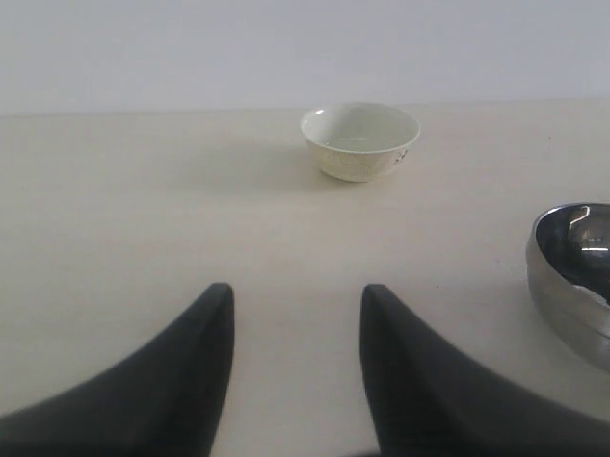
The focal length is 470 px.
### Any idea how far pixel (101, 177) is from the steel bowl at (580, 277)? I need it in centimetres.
Just about 46.8 cm.

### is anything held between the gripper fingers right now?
No, there's nothing between the fingers.

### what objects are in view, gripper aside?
a white bowl and a shiny metal bowl on a table

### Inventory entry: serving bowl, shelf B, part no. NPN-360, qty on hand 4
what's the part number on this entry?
NPN-360

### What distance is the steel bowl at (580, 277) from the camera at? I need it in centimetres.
I'd say 35.0 cm.

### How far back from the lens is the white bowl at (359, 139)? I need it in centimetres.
That's 56.1 cm.

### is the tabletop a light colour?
Yes, it's a pale beige.

